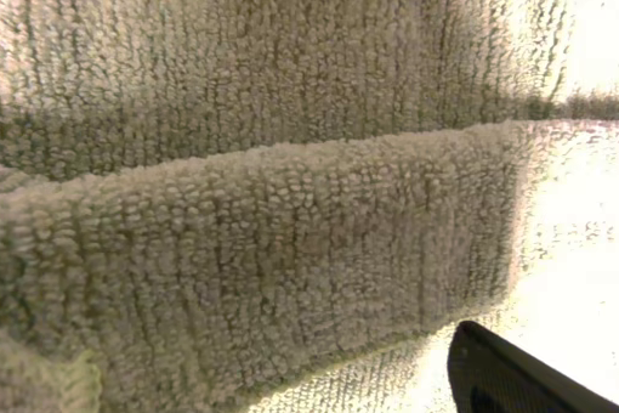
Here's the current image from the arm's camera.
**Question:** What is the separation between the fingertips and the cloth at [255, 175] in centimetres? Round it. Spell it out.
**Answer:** four centimetres

